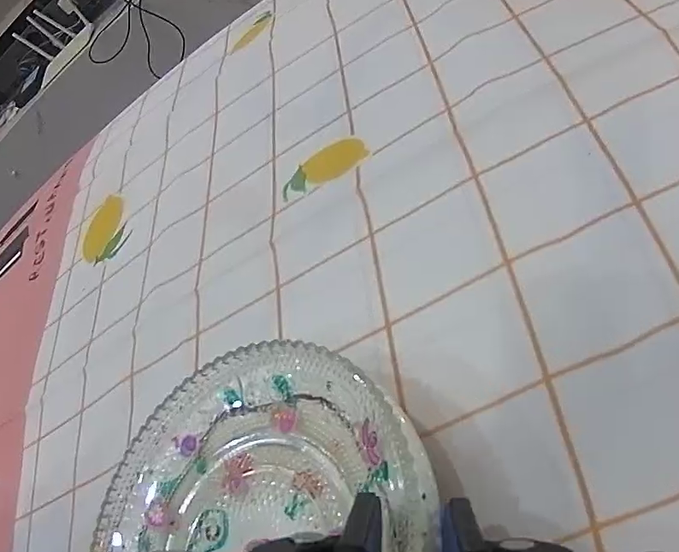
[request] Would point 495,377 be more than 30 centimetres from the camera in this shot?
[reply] Nope.
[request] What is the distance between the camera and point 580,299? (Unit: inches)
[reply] 7.6
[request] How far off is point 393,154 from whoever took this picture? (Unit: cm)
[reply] 29.0
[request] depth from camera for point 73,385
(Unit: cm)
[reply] 36.3
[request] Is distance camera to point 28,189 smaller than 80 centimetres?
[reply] Nope.
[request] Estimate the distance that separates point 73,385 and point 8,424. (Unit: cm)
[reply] 8.8
